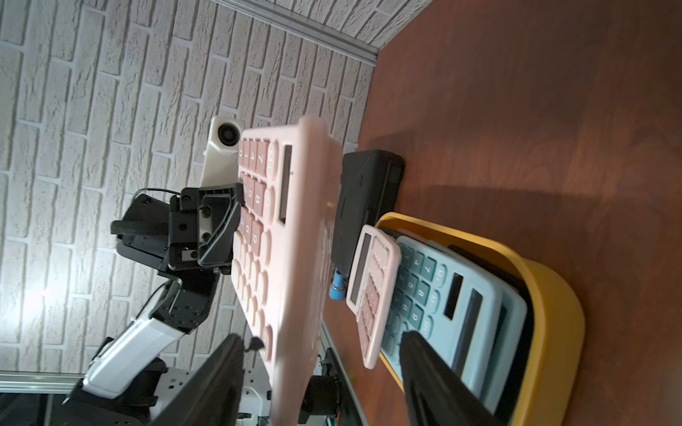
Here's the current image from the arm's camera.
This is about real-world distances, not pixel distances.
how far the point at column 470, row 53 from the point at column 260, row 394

~57.8 centimeters

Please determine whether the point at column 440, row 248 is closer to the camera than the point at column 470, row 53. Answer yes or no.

yes

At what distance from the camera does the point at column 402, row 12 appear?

~56.5 centimeters

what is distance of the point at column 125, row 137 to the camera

~59.0 centimeters

